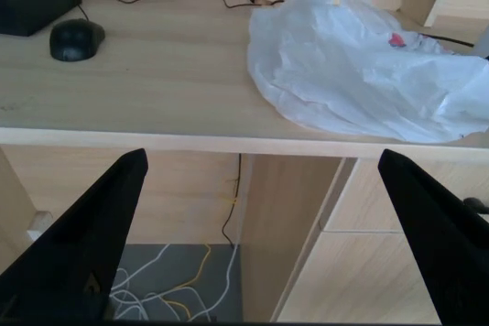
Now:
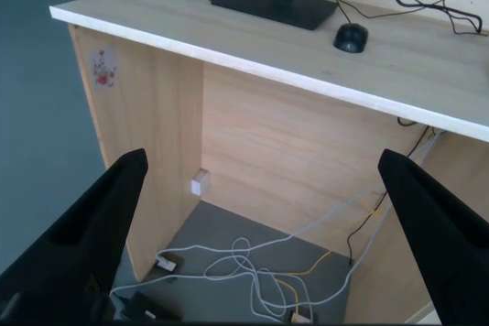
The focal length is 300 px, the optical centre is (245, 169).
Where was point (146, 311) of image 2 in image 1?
out of view
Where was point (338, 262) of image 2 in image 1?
[221, 253]
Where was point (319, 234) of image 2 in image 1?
[198, 235]
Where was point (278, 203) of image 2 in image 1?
[144, 219]
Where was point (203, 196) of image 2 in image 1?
hidden
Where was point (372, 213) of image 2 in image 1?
[235, 200]
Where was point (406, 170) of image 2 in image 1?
on the gripper
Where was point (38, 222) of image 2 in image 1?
out of view
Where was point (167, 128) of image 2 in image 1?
out of view
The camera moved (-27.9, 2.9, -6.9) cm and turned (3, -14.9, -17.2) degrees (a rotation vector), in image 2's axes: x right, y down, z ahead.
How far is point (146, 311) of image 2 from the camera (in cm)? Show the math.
In image 1: out of view, so can't triangulate
Estimated depth ~ 109.7 cm
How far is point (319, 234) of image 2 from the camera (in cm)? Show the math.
In image 1: (198, 235)
Lens distortion: small
Without the rotation = (198, 235) rotated by (-3, 14.9, 17.2) degrees = (256, 245)
Parallax in x = 256 - 319 = -63 px
Pixels from centre = 256 - 245 = 11 px
Depth = (focal length * move right - pixels from centre * move ahead) / parallax = (300 * (-27.9) - 11 * (-6.9)) / (-63) = (-8370 - (-75.9)) / (-63) = -8294.1 / (-63) = 131.7 cm
